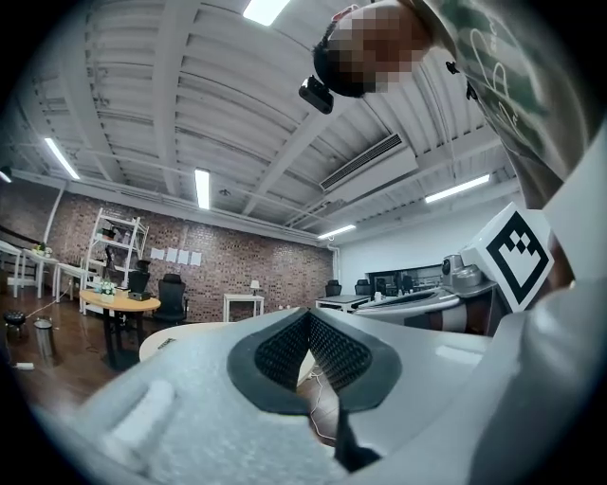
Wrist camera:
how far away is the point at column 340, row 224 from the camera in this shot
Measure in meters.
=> 4.76
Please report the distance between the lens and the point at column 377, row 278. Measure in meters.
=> 4.03
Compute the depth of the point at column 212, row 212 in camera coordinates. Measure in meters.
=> 2.87
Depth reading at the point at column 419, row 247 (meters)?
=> 3.25
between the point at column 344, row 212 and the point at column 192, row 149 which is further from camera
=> point at column 344, row 212
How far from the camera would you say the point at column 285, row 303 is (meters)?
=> 3.83
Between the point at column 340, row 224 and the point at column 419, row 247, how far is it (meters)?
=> 2.50
